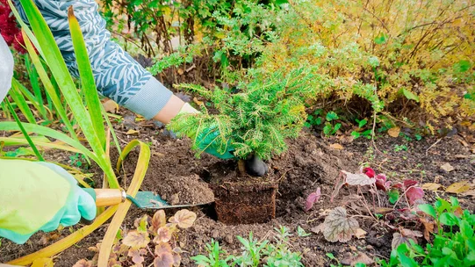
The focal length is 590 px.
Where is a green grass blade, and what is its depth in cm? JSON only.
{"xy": [87, 77], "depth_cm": 93.0}
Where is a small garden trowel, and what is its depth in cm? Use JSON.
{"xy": [137, 200], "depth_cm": 100.1}
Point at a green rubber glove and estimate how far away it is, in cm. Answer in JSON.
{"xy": [209, 139], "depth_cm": 103.5}
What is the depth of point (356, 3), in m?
1.234
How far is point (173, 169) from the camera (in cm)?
116.1
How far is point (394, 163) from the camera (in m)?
1.193
